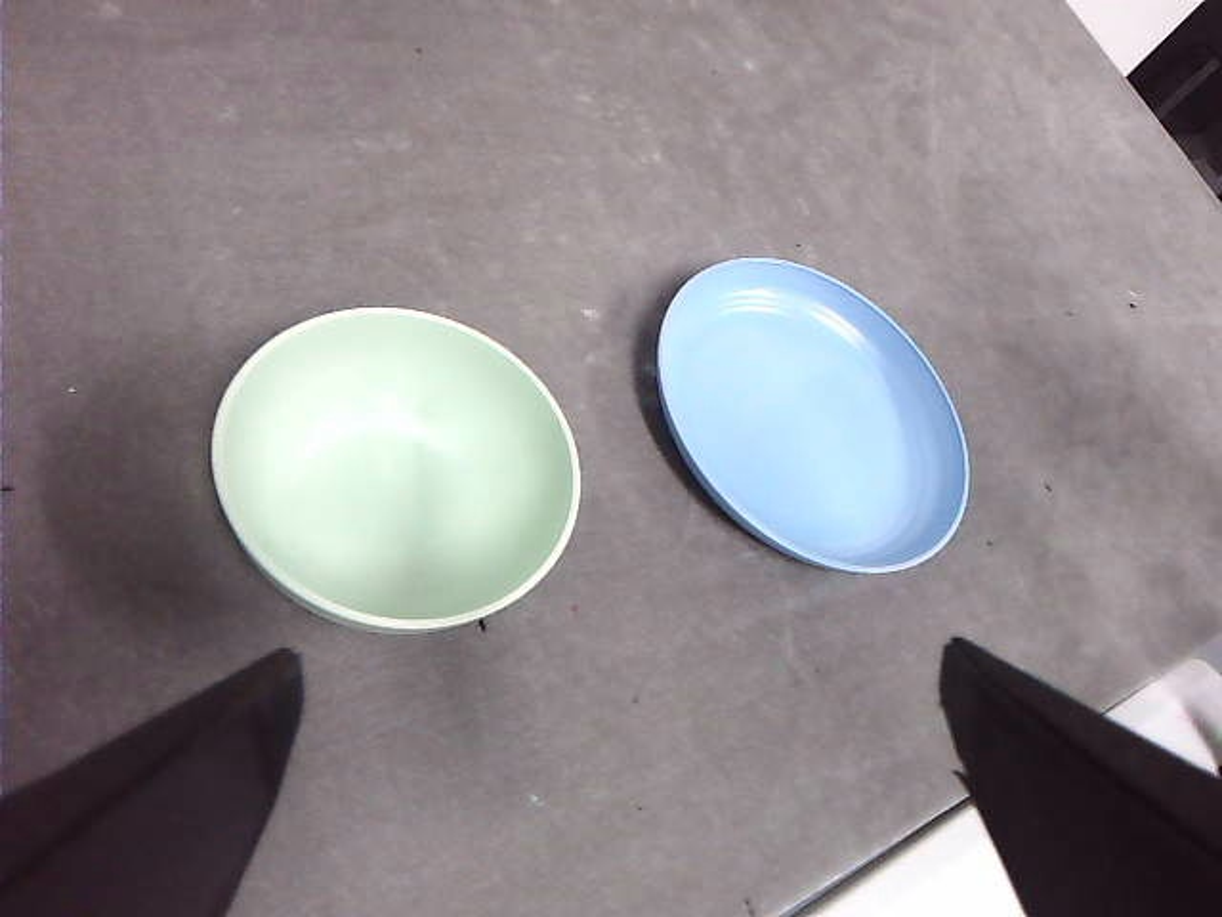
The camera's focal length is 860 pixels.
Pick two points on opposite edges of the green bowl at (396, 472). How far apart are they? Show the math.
True span ~ 13.5 cm
Edges: (212, 469), (577, 469)
Span in pixels = 577 - 212 = 365 px
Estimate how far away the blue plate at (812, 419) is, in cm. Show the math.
True span ~ 19.7 cm
Edges: (682, 287), (939, 546)
Span in pixels = sqrt((939 - 682)**2 + (546 - 287)**2) = 365 px
Depth = focal length * true span / span in pixels = 860 * 19.7 / 365 = 46.4 cm
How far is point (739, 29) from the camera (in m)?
0.674
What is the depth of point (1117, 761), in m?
0.086
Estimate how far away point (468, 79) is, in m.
0.521
